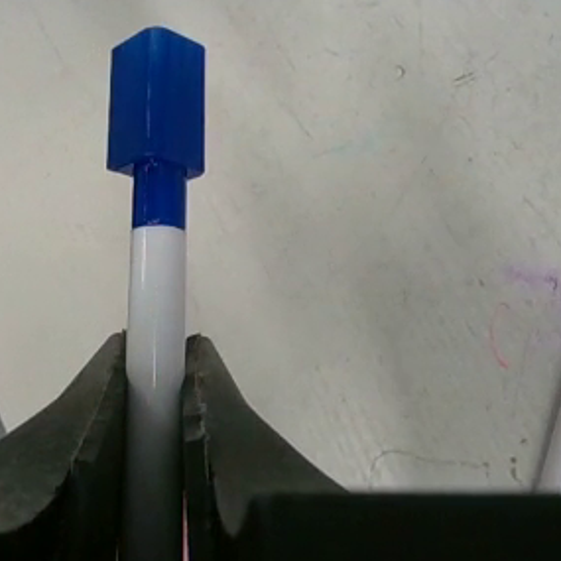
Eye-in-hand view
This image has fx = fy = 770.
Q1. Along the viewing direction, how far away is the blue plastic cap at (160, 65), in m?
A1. 0.123 m

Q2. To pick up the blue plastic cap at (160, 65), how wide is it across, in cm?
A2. 1.5 cm

